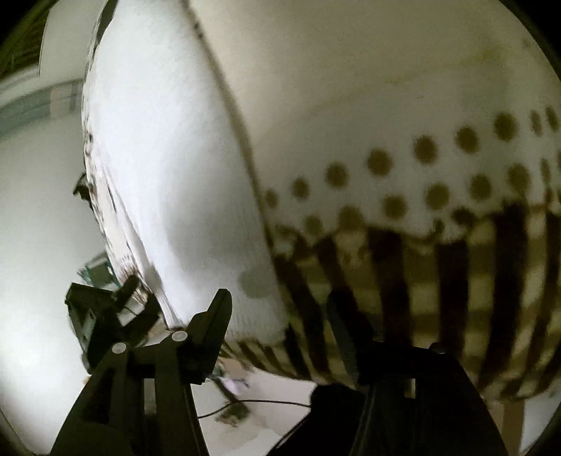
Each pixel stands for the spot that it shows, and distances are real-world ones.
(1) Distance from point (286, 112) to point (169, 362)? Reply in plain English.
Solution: Roughly 4.1 inches in a straight line.
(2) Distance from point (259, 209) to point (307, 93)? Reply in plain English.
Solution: Roughly 2.3 inches in a straight line.
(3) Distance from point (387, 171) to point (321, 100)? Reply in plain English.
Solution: Roughly 1.3 inches in a straight line.
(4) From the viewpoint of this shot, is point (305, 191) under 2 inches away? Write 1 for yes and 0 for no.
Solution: 0
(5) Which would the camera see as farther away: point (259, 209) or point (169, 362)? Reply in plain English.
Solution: Point (259, 209) is more distant.
